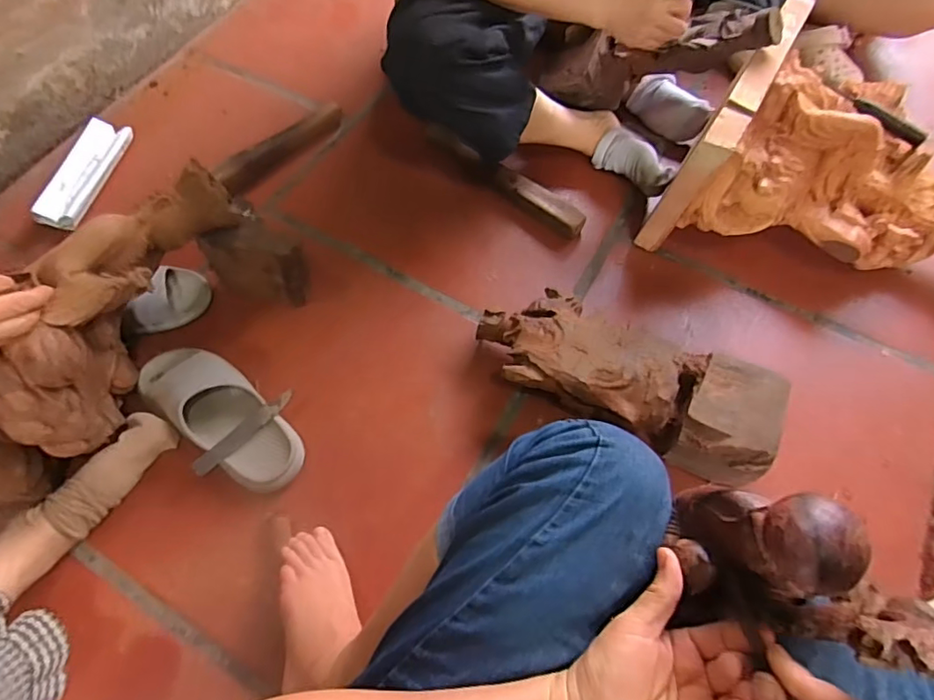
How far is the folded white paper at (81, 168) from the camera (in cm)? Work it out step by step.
Edges: (114, 127), (47, 226)
True span ≈ 20.0 cm
Apparent span = √((114 - 47)² + (226 - 127)²) = 120 px
Focal length ≈ 550 px
Depth = focal length · true span / apparent span = 550 · 20.0 / 120 = 91.7 cm
